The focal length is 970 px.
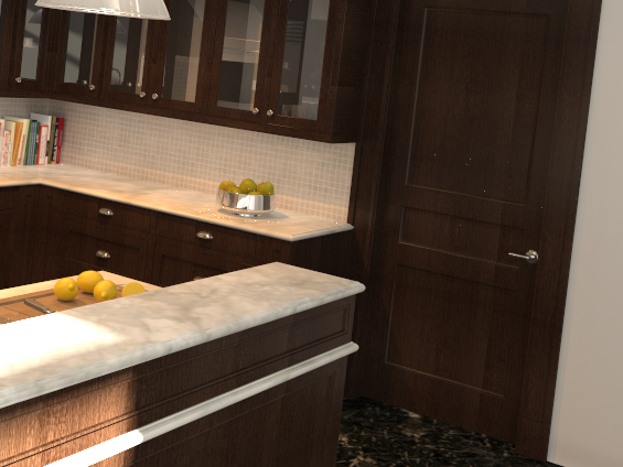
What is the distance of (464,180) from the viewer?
4961 mm

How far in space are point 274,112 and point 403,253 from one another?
3.25 ft

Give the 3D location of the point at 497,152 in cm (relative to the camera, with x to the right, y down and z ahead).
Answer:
(92, -40, 486)

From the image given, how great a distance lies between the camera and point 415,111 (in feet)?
16.6

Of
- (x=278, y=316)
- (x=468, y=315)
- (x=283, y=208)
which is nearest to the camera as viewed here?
(x=278, y=316)

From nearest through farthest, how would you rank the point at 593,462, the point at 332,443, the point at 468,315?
1. the point at 332,443
2. the point at 593,462
3. the point at 468,315

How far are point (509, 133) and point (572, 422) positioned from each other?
1.36 m

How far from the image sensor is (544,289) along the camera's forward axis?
4719 mm

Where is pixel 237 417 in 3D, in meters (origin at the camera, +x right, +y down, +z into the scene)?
(-0.19, 0.46, 2.57)

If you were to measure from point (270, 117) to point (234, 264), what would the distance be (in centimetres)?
79

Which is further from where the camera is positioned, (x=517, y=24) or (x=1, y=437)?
(x=517, y=24)

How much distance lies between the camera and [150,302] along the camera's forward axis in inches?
98.5

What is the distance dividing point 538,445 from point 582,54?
1833mm

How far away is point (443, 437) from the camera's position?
4.93 metres

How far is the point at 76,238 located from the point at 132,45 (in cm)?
114

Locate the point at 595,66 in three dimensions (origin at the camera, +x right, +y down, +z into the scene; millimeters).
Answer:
(1302, -766, 4486)

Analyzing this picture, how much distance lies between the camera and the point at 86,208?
5.33m

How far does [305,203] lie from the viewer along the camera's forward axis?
5321 millimetres

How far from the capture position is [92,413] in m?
2.06

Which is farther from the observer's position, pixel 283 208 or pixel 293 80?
pixel 283 208

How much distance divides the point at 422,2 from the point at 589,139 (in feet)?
3.60

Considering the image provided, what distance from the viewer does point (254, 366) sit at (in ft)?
8.45

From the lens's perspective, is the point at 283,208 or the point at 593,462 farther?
the point at 283,208
